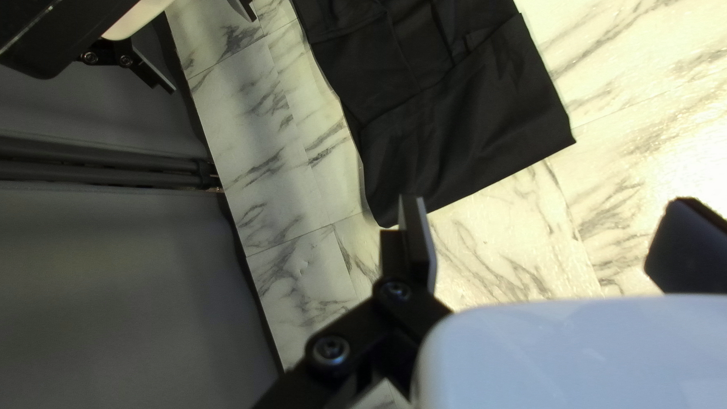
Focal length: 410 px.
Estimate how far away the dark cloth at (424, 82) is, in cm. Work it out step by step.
Actual size ≈ 25.9 cm
Opposite edges: (344, 112), (532, 42)
Apparent size = sqrt((532 - 344)^2 + (112 - 42)^2) = 201 px
Depth = focal length * actual size / apparent size = 410 * 25.9 / 201 = 52.8 cm
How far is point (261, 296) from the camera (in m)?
0.645
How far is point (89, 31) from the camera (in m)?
0.197
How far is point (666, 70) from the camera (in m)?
0.478
